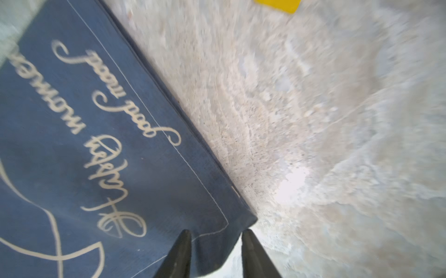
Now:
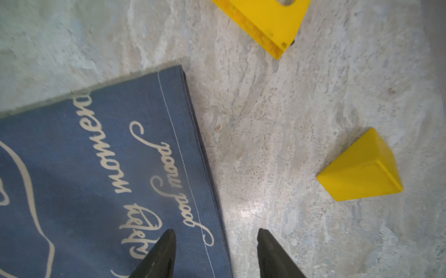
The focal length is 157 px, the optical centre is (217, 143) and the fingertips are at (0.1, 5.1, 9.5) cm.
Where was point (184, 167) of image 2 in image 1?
[120, 70]
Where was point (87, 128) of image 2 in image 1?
[26, 76]
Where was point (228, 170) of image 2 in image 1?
[158, 53]
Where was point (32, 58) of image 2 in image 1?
out of view
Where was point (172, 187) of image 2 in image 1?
[117, 98]
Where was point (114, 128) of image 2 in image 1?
[45, 62]
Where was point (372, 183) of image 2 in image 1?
out of view
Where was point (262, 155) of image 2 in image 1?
[184, 14]
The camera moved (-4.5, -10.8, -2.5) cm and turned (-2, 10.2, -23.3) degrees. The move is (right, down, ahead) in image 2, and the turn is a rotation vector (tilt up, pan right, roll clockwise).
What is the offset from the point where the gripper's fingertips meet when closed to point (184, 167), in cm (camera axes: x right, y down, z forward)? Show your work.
Same point in image 1: (120, 70)
Lens distortion: small
Without the rotation = (120, 70) rotated by (2, -10.2, 23.3) degrees = (120, 11)
Disparity in y = 11 - 167 = -156 px
Pixels from centre = 11 - 143 = -132 px
Depth = (focal length × move down - pixels from centre × move ahead) / disparity = (157 × (-10.8) - (-132) × (-2.5)) / (-156) = (-1695.6 - 330) / (-156) = -2025.6 / (-156) = 13.0 cm
Right of the camera ≈ -2.8 cm
Down from the camera ≈ 1.8 cm
Offset = (right, down, depth) - fingertips = (-2.8, 1.8, 13.0) - (0.1, 5.1, 9.5) = (-2.9, -3.3, 3.5) cm
Between the fingers? no
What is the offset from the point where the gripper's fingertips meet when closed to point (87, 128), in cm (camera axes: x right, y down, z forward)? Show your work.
Same point in image 1: (26, 76)
Lens distortion: small
Without the rotation = (26, 76) rotated by (2, -10.2, 23.3) degrees = (-7, -49)
Disparity in y = -49 - 128 = -177 px
Pixels from centre = -49 - 143 = -192 px
Depth = (focal length × move down - pixels from centre × move ahead) / disparity = (157 × (-10.8) - (-192) × (-2.5)) / (-177) = (-1695.6 - 480) / (-177) = -2175.6 / (-177) = 12.3 cm
Right of the camera = (x - centre x) × depth / focal length = (87 - 217) × 12.3 / 157 = -10.2 cm
Down from the camera = (y - centre y) × depth / focal length = (128 - 143) × 12.3 / 157 = -1.2 cm
Offset = (right, down, depth) - fingertips = (-10.2, -1.2, 12.3) - (0.1, 5.1, 9.5) = (-10.3, -6.3, 2.8) cm
Between the fingers? no
